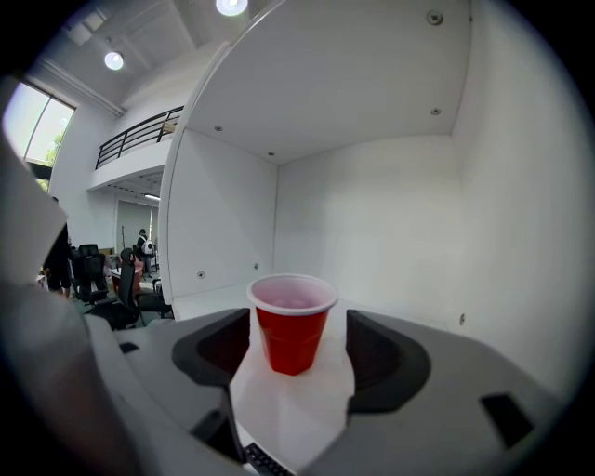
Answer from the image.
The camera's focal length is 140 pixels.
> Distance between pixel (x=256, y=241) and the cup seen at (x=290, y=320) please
about 10.3 inches
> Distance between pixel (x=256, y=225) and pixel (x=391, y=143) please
about 12.7 inches
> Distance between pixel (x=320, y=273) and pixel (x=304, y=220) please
about 4.7 inches
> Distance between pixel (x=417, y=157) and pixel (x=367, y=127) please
about 3.7 inches
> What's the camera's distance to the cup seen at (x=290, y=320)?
about 3.4 inches
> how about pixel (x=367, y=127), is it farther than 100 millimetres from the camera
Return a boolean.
true
